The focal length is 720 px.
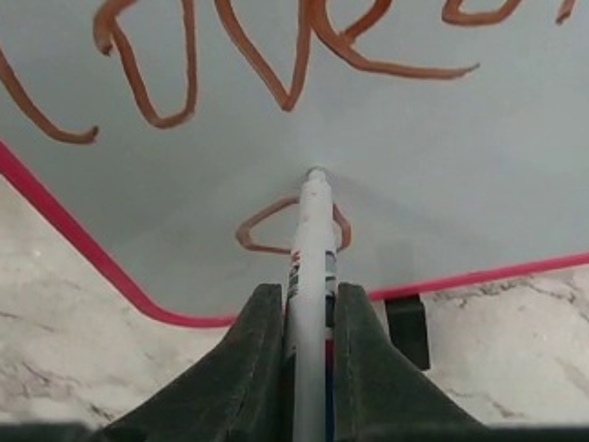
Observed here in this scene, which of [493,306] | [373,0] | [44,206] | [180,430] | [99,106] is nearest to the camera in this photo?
[180,430]

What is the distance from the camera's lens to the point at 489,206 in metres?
0.21

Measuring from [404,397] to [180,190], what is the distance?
11.7 centimetres

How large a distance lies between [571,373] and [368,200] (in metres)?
0.12

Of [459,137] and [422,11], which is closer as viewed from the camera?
[422,11]

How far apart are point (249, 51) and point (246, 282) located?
10.2 centimetres

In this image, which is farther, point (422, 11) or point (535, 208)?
point (535, 208)

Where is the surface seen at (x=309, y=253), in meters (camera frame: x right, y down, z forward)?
(0.003, 0.007, 0.147)

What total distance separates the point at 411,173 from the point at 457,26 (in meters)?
0.05

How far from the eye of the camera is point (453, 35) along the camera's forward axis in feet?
0.50

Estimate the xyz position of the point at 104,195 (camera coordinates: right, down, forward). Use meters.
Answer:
(-0.049, -0.007, 0.190)

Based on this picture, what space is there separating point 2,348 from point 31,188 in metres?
0.14

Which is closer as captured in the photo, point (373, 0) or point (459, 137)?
point (373, 0)

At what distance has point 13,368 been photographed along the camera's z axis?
11.65 inches

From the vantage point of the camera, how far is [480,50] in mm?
155

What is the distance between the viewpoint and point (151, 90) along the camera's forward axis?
15.9 cm

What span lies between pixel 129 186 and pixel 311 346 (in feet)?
0.28

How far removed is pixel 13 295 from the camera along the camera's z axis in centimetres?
29.8

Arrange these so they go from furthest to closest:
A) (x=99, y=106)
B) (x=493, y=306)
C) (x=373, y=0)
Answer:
(x=493, y=306), (x=99, y=106), (x=373, y=0)

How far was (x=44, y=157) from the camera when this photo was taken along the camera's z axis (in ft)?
0.57

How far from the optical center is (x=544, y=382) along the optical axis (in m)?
0.26

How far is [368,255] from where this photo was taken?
228 mm

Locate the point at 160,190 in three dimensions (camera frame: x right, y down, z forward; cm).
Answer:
(-3.5, -0.8, 19.0)
